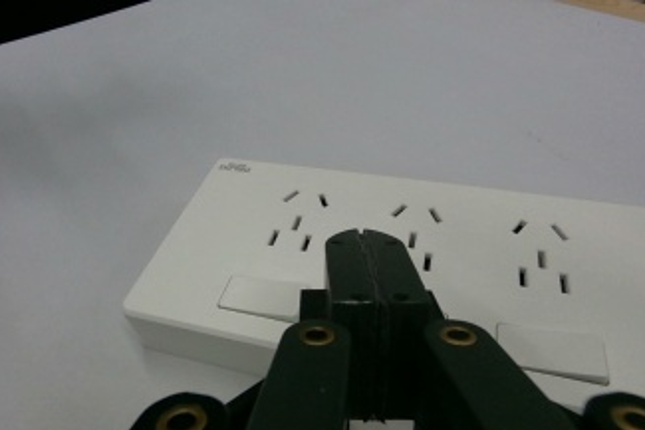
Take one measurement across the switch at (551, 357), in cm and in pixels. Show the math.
Physical size ≈ 1.3 cm
Opposite edges: (550, 374), (555, 332)
Size in the image = √((555 - 550)² + (374 - 332)²) = 42 px
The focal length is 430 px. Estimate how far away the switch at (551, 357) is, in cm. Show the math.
Depth = focal length · physical size / size in the image = 430 · 1.3 / 42 = 13.3 cm
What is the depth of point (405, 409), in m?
0.076
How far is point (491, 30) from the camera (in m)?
0.320
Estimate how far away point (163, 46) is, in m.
0.342
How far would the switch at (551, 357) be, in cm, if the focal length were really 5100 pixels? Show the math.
Depth = focal length · physical size / size in the image = 5100 · 1.3 / 42 = 157.9 cm
